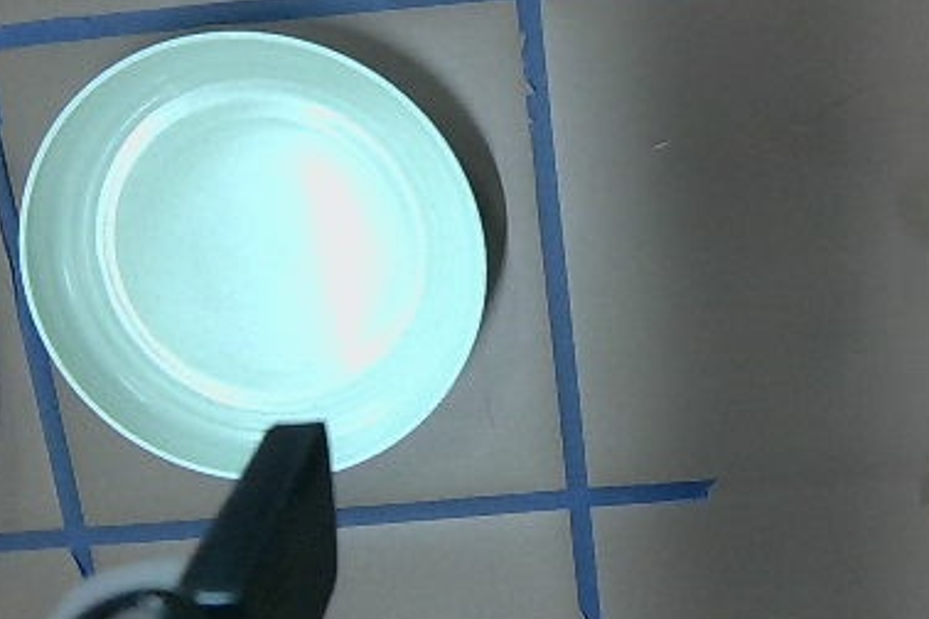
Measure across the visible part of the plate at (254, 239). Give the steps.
True size ≈ 19.5 cm
Opposite edges: (23, 268), (482, 236)
Apparent size = √((482 - 23)² + (268 - 236)²) = 460 px
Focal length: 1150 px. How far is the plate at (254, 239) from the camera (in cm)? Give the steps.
Depth = focal length × true size / apparent size = 1150 × 19.5 / 460 = 48.8 cm
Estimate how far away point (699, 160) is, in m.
0.495
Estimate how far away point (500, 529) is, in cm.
53.5
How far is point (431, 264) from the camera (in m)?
0.495
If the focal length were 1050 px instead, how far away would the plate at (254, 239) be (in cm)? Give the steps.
Depth = focal length × true size / apparent size = 1050 × 19.5 / 460 = 44.5 cm
